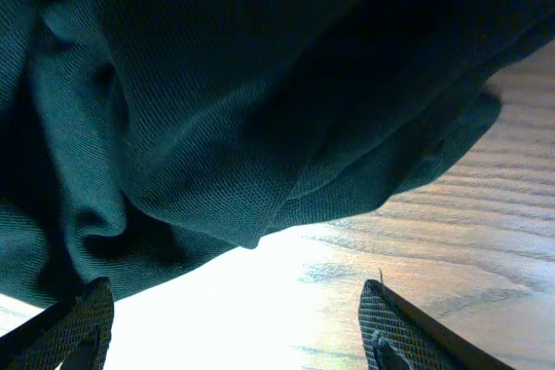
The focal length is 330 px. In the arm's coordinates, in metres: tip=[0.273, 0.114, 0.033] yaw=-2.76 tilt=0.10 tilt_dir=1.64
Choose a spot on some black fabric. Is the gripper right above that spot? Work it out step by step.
Black fabric: at (142, 132)
Where the gripper would land: (240, 207)
Offset right in the picture ≈ -0.021 m
Offset up in the picture ≈ 0.049 m
Picture right, in the arm's axes = (cos(yaw), sin(yaw)) = (cos(-2.76), sin(-2.76)) = (-0.928, -0.372)
Picture up, in the arm's axes = (-sin(yaw), cos(yaw)) = (0.372, -0.928)
Move = offset right × picture right + offset up × picture up = -0.021 × (-0.928, -0.372) + 0.049 × (0.372, -0.928) = (0.038, -0.038) m
Target = tip + move = (0.273, 0.114) + (0.038, -0.038) = (0.311, 0.076) m
Distance to move = √(0.038² + (-0.038)²) = 0.054 m
Lined up (within 0.02 m)? 0.054 ≥ 0.02, so no
